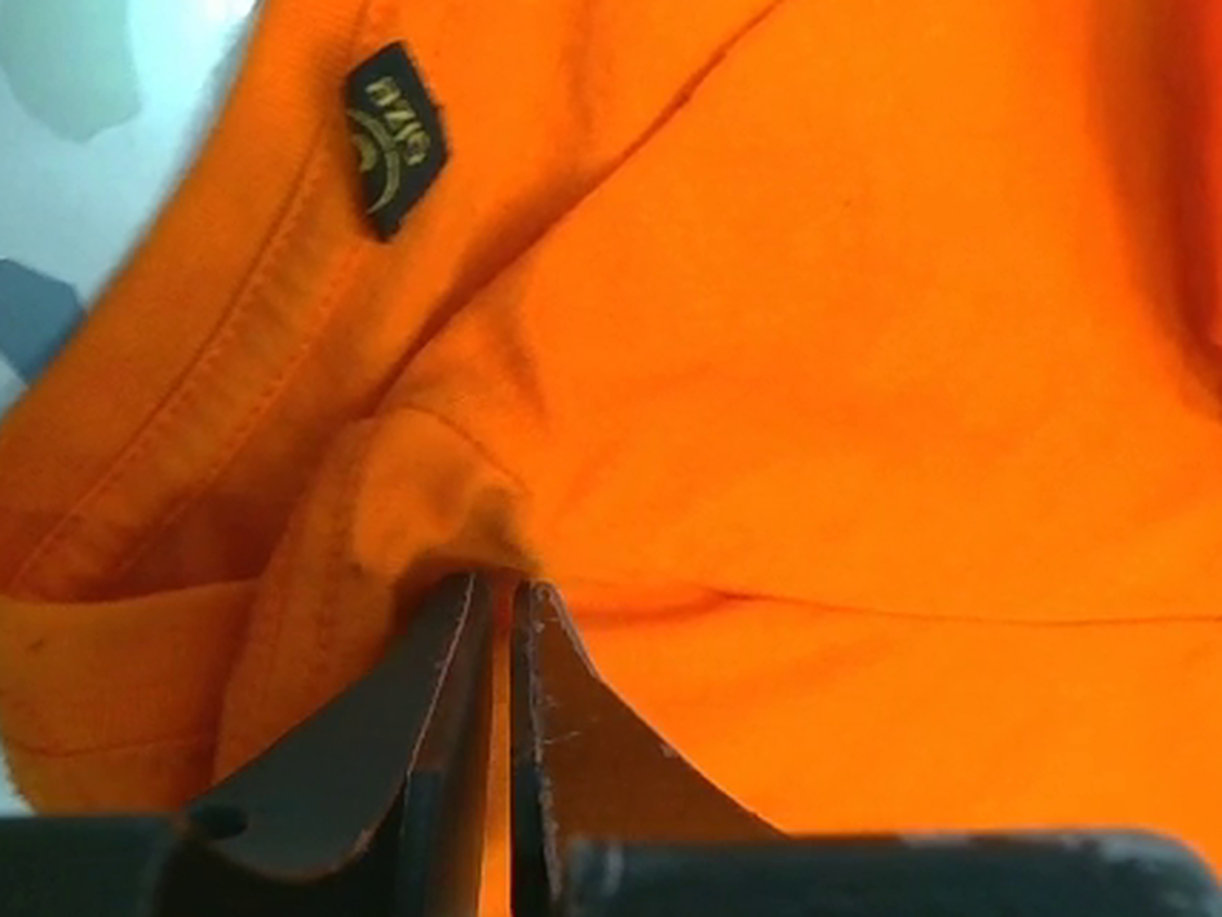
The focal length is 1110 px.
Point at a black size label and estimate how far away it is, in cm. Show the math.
Pixel: (394, 123)
Endpoints: (382, 48), (411, 208)
Size in the image = √((411 - 382)² + (208 - 48)²) = 163 px
Actual size ≈ 1.8 cm
Distance from the camera = focal length × actual size / size in the image = 1110 × 1.8 / 163 = 12.3 cm
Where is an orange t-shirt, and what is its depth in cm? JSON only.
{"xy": [915, 291], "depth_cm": 16.7}
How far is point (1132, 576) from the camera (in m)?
0.204
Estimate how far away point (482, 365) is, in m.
0.138
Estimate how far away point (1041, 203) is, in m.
0.175
